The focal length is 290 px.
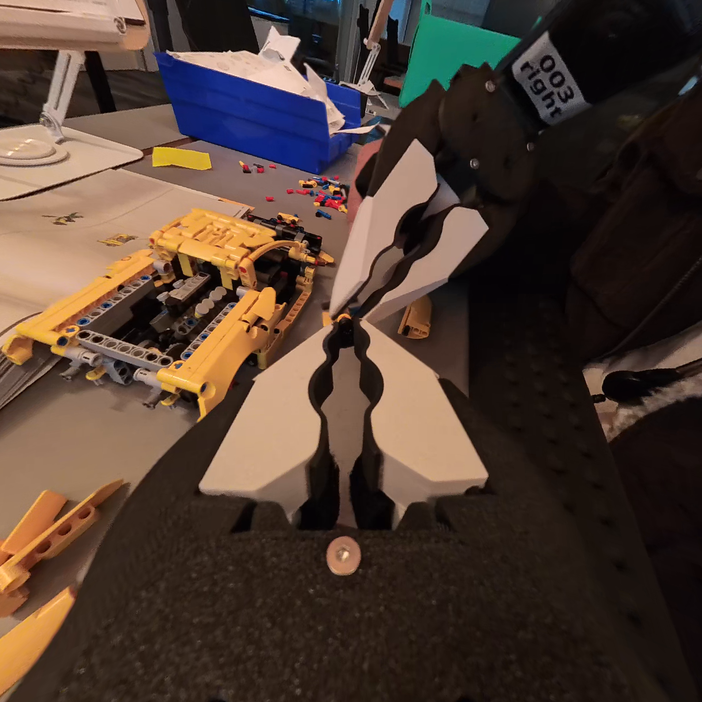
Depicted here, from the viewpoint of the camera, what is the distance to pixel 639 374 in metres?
0.214

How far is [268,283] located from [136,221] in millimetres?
187

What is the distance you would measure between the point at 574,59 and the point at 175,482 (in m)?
0.217

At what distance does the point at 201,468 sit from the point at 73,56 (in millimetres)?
537

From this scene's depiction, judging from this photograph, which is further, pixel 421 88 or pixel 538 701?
pixel 421 88

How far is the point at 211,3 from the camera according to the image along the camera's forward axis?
102.4 centimetres

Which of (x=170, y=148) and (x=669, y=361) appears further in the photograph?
(x=170, y=148)

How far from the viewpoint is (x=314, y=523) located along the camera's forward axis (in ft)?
0.523

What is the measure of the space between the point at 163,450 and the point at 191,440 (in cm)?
12.3

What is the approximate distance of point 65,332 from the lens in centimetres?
16.1

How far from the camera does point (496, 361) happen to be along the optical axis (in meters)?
0.247

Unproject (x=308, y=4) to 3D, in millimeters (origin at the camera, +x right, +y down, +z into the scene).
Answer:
(-644, -5281, 4490)

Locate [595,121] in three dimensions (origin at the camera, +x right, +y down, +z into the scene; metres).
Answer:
(0.777, -0.730, 0.935)

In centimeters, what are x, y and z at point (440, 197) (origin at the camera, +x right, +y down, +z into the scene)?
(5.5, -9.5, 18.2)

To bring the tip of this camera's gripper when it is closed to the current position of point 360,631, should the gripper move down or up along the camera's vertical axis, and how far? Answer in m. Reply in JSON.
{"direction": "down", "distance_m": 0.054}

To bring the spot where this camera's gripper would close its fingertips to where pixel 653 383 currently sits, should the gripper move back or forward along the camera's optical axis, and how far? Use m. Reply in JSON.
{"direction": "forward", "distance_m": 0.053}

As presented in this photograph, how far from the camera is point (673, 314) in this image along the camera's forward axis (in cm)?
22.1

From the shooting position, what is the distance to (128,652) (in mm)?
40

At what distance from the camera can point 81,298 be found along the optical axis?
0.174m

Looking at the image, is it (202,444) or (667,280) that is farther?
(667,280)

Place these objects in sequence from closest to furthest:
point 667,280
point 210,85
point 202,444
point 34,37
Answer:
1. point 202,444
2. point 667,280
3. point 34,37
4. point 210,85

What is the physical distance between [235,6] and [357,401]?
1.714 m

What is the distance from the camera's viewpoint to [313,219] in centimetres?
40.1

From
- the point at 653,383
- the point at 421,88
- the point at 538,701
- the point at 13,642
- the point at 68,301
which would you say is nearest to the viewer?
the point at 538,701

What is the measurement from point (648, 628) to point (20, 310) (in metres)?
0.373

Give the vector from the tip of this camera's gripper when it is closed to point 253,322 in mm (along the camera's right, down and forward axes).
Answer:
(-64, -4, 40)

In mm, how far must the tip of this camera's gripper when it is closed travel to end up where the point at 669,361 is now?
250
